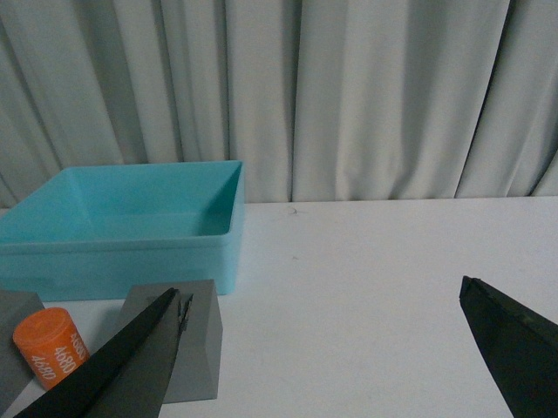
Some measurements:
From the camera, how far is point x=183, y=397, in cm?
34.0 cm
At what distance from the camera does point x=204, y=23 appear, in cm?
50.1 cm
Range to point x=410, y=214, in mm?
646 mm
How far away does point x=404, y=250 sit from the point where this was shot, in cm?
55.3 cm
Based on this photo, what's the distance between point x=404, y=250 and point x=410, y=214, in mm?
118 mm
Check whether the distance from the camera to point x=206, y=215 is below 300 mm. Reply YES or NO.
NO
